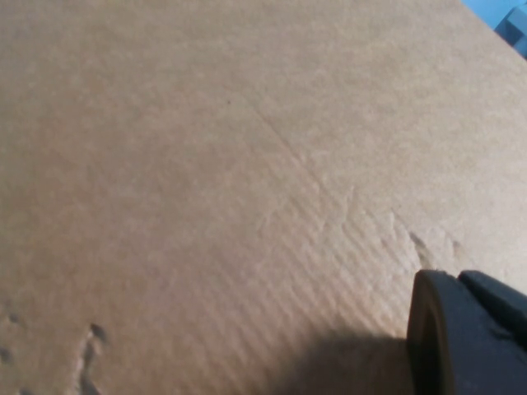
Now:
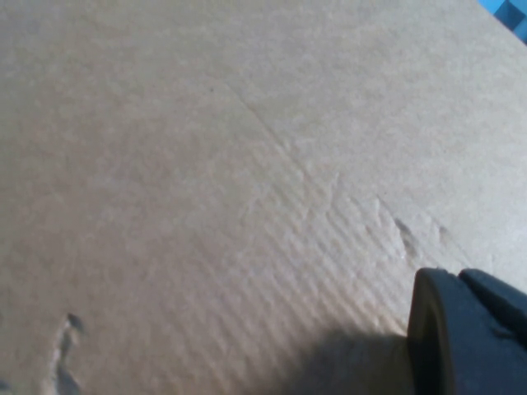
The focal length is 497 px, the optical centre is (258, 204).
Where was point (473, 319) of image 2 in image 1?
on the gripper
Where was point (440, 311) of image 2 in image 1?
on the gripper
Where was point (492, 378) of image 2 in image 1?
on the gripper
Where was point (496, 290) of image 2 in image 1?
on the gripper
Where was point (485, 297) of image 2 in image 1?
on the gripper
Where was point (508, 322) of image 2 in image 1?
on the gripper
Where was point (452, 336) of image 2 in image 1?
on the gripper
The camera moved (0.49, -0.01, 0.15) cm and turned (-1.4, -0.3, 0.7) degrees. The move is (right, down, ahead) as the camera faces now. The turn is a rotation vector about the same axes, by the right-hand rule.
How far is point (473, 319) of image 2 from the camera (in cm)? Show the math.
Match in image 1: it moves with the camera, so can't triangulate
Estimated depth ≈ 9.0 cm
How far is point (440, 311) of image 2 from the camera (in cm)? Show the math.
Match in image 1: it moves with the camera, so can't triangulate
Estimated depth ≈ 9.2 cm
